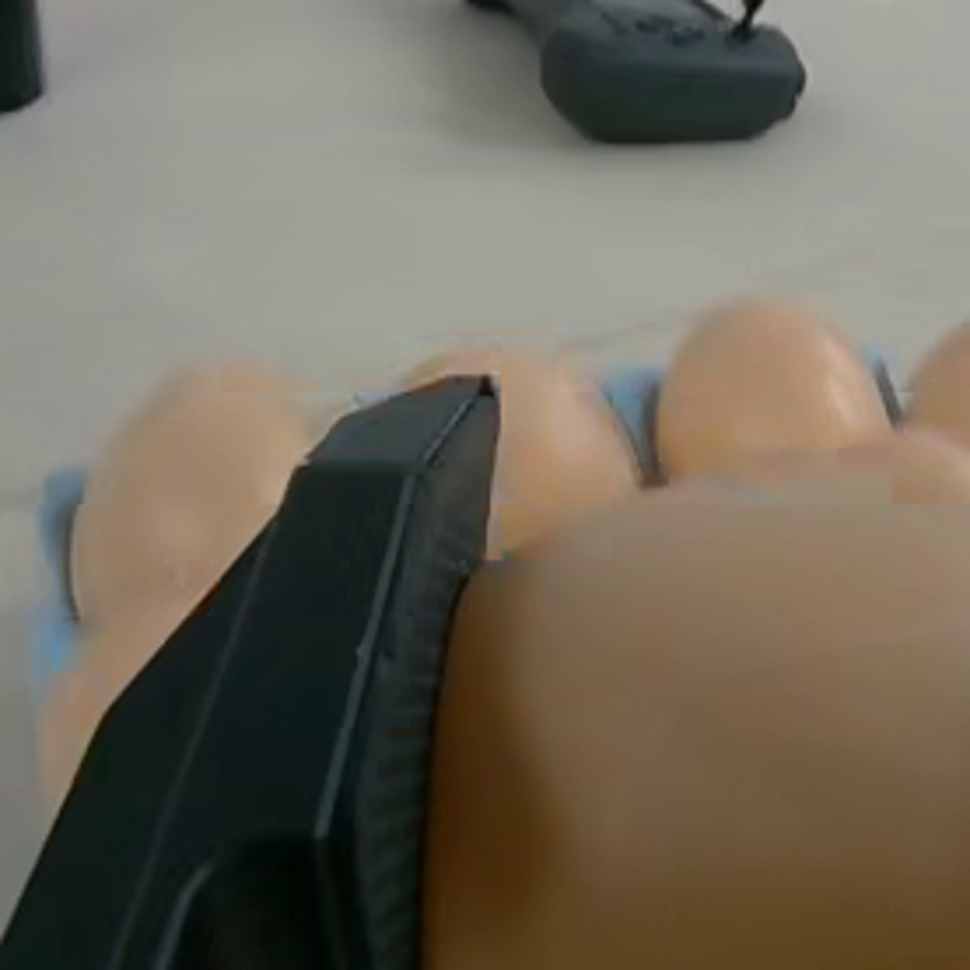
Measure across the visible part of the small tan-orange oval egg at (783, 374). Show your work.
True size ≈ 3.5 cm
Edges: (661, 401), (863, 358)
Size in the image = √((863 - 661)² + (401 - 358)²) = 207 px
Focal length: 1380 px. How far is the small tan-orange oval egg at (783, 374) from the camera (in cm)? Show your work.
Depth = focal length × true size / size in the image = 1380 × 3.5 / 207 = 23.3 cm
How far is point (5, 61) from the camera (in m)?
0.418
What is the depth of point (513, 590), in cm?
8.3
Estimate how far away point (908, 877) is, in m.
0.068
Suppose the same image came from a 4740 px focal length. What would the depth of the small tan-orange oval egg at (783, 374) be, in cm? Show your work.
Depth = focal length × true size / size in the image = 4740 × 3.5 / 207 = 80.1 cm
